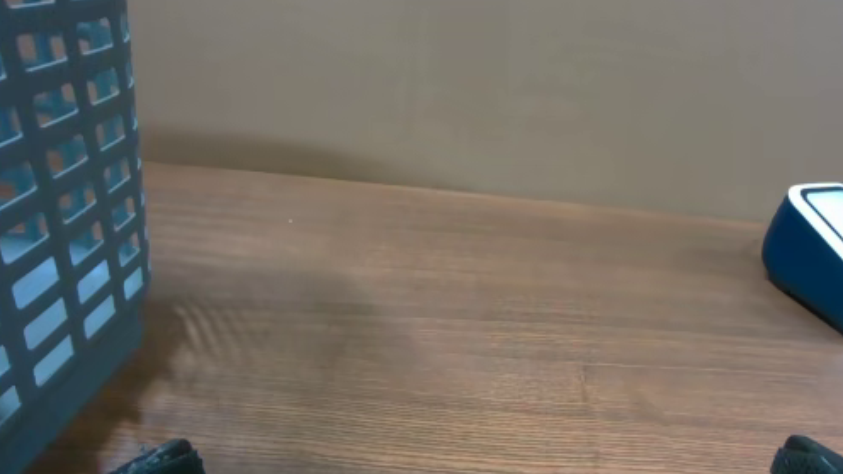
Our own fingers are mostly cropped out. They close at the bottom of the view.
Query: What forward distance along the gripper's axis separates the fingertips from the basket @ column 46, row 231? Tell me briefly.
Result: Around 6.0 inches forward.
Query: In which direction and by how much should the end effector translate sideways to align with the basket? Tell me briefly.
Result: Around 7.7 inches to the left.
